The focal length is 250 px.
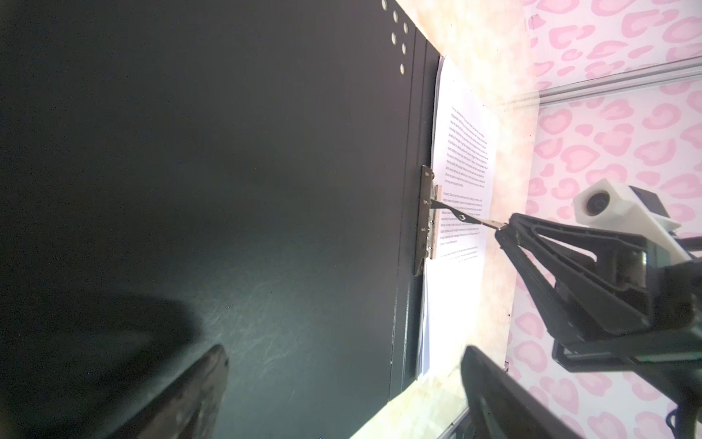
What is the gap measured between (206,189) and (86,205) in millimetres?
34

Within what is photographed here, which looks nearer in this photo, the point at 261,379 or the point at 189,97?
the point at 189,97

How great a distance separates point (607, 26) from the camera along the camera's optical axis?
1.695 ft

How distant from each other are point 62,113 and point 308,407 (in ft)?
0.549

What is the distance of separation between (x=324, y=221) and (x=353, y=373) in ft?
0.356

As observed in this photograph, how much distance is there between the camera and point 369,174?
6.78 inches

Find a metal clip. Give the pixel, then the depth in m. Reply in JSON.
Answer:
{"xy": [427, 217], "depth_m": 0.237}

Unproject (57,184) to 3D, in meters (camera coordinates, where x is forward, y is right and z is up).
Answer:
(0.071, -0.083, 0.010)

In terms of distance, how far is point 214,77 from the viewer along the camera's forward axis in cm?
9.9

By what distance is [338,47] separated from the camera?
144 mm

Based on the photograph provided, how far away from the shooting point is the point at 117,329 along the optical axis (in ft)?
0.273

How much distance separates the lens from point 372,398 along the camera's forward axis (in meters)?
0.197

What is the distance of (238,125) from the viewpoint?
10.7 centimetres

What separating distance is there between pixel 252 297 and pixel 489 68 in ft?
1.400

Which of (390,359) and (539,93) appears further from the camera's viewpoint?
(539,93)

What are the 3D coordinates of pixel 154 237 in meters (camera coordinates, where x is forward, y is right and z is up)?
(0.088, -0.067, -0.006)

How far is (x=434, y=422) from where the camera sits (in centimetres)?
30.9

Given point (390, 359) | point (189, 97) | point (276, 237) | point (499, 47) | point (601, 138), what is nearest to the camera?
point (189, 97)
